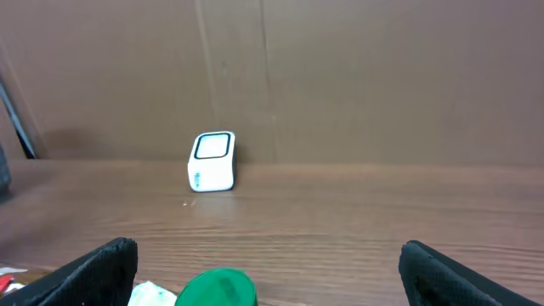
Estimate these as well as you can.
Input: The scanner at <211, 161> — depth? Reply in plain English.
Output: From the viewpoint of this photo, the scanner at <211, 161> is 54.6 cm away.
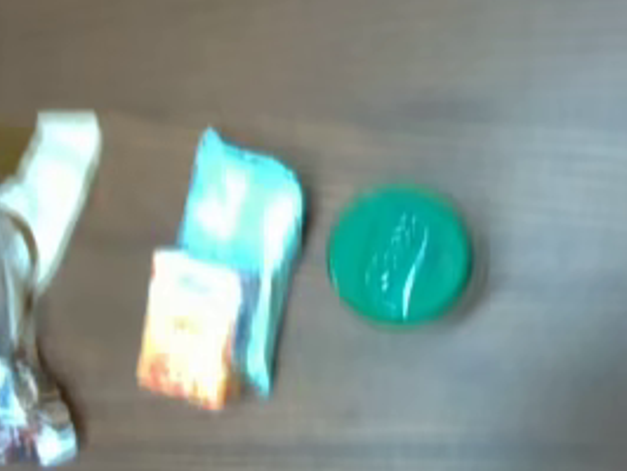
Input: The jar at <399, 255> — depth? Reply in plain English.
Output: From the viewpoint of this photo, the jar at <399, 255> is 33.7 cm away.
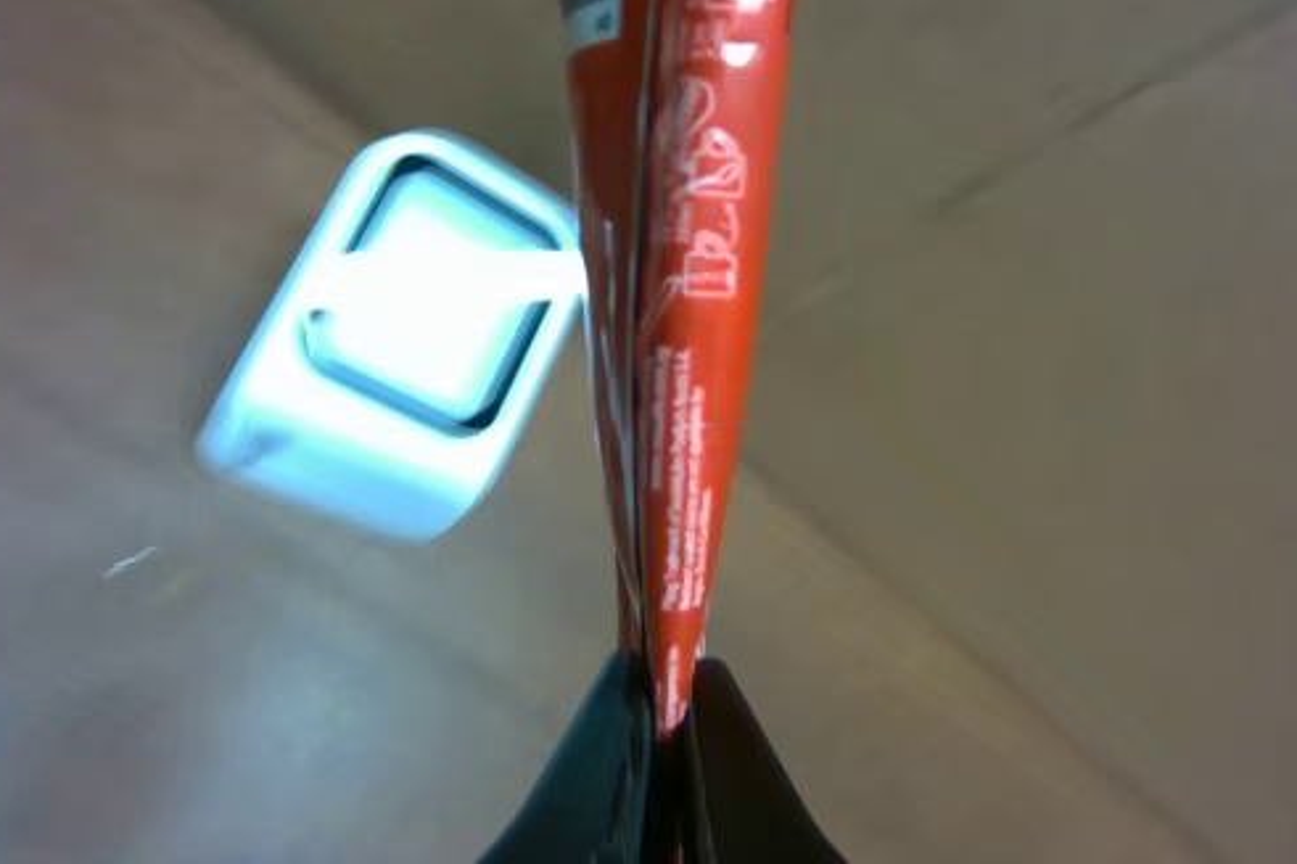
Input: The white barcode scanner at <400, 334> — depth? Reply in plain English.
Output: From the viewpoint of this photo, the white barcode scanner at <400, 334> is 28.8 cm away.
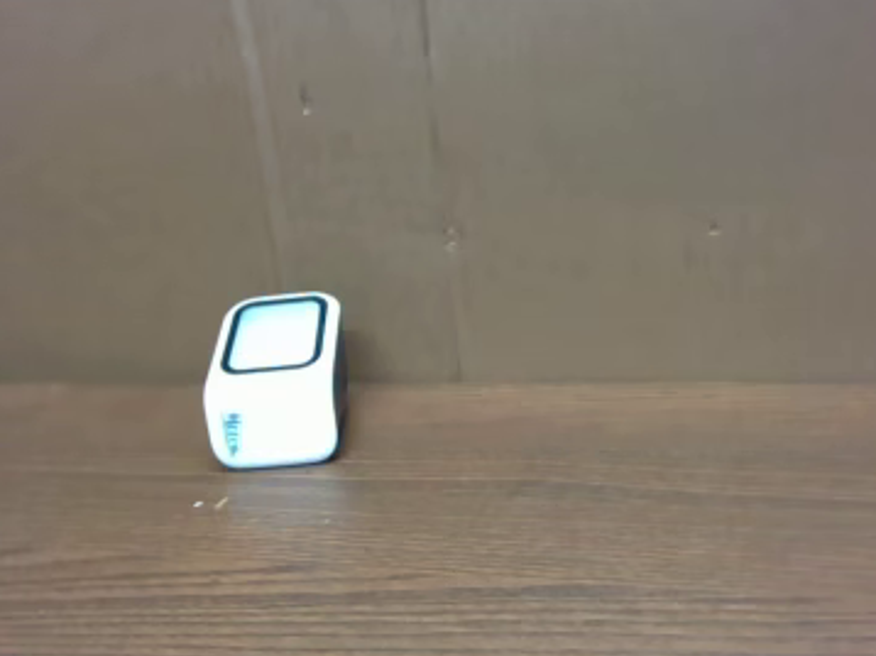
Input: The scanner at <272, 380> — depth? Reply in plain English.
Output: From the viewpoint of this photo, the scanner at <272, 380> is 53.8 cm away.
